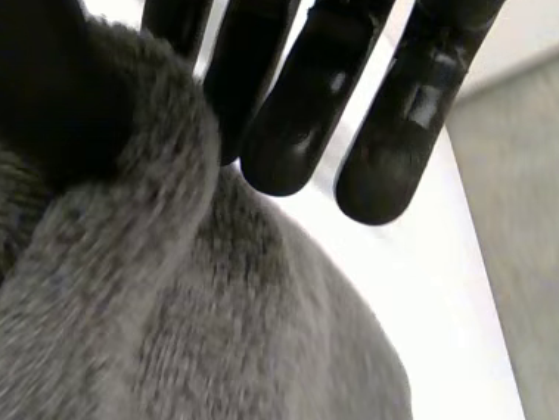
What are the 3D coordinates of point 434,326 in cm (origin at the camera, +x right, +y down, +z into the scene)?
(12.5, 9.6, 49.7)

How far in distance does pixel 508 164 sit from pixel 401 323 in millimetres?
421

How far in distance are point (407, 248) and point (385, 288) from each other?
0.271 ft

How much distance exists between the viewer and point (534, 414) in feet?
2.048

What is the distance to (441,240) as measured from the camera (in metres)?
0.612

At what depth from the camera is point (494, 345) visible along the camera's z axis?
633 millimetres

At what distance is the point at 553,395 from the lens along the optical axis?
62.6 centimetres

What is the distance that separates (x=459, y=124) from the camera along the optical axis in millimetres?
859

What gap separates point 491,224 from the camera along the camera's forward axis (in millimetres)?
754

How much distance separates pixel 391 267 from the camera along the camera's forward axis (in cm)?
46.7

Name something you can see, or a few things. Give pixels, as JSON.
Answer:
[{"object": "towel", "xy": [143, 361]}]

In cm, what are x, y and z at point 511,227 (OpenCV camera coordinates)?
(27.4, 2.1, 73.9)

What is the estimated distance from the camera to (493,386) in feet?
1.877

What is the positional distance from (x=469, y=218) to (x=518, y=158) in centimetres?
10.1
